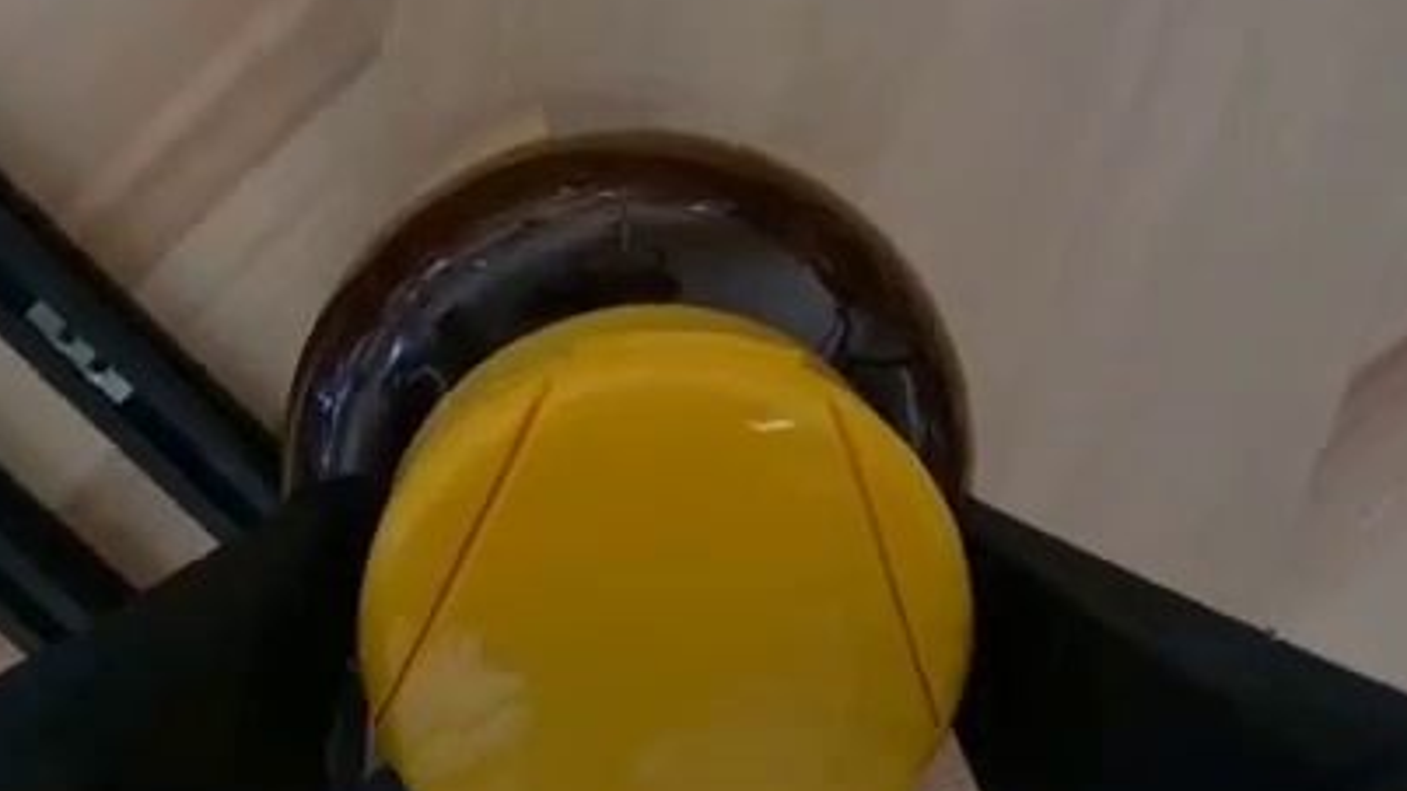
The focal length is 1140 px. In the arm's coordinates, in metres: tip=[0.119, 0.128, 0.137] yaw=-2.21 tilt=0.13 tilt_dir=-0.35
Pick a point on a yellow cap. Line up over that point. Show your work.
Yellow cap: pixel (666, 614)
Where the gripper would land: (655, 556)
Offset right in the image ≈ -0.001 m
Offset up in the image ≈ 0.006 m, after correcting for the viewing angle (in raw pixels, the point is below the landing spot)
Image right, in the arm's axes = (cos(yaw), sin(yaw)) = (cos(-2.21), sin(-2.21)) = (-0.597, -0.803)
Image up, in the arm's axes = (-sin(yaw), cos(yaw)) = (0.803, -0.597)
Move = offset right * image right + offset up * image up = -0.001 * (-0.597, -0.803) + 0.006 * (0.803, -0.597) = (0.005, -0.003) m
New position = tip + move = (0.119, 0.128) + (0.005, -0.003) = (0.124, 0.125) m
Length of the move = sqrt(0.005^2 + (-0.003)^2) = 0.006 m
Lined up to begin with (within 0.02 m)? 0.006 < 0.02, so yes
